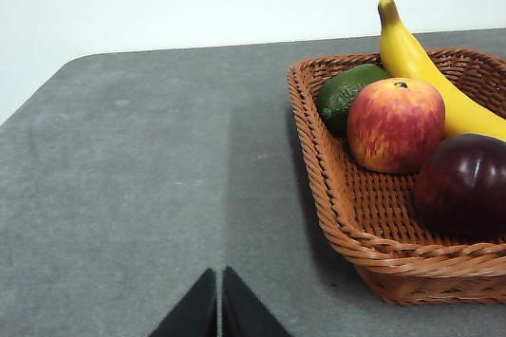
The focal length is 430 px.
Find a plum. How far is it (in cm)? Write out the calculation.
Location: (469, 185)
Opposite edges: (463, 134), (463, 238)
Span in the image = 238 - 134 = 104 px
Physical span ≈ 6.4 cm
Distance from the camera = focal length · physical span / span in the image = 430 · 6.4 / 104 = 26.5 cm
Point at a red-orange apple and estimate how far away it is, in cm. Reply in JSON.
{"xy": [394, 123], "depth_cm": 30.8}
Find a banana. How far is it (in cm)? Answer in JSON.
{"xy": [427, 72], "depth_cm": 36.7}
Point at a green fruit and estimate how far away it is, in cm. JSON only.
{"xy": [348, 91], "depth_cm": 36.8}
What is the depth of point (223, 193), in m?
0.355
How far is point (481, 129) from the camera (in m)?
0.319
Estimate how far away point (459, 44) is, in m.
0.625
